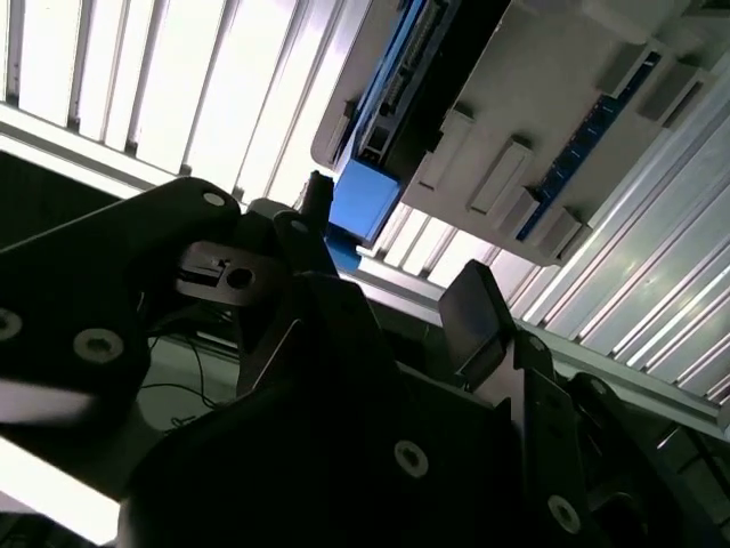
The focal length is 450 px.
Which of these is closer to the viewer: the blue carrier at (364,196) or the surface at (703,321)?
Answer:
The blue carrier at (364,196) is in front.
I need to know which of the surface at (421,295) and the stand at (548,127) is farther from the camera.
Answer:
the surface at (421,295)
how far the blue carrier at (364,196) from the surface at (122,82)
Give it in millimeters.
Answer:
Looks like 228 mm.
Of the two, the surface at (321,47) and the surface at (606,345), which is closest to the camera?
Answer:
The surface at (321,47) is in front.
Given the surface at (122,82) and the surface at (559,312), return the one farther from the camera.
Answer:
Looks like the surface at (559,312).
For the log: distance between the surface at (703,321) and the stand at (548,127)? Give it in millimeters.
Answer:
About 239 mm, straight-line.
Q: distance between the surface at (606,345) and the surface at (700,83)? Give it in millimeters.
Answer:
Close to 228 mm.
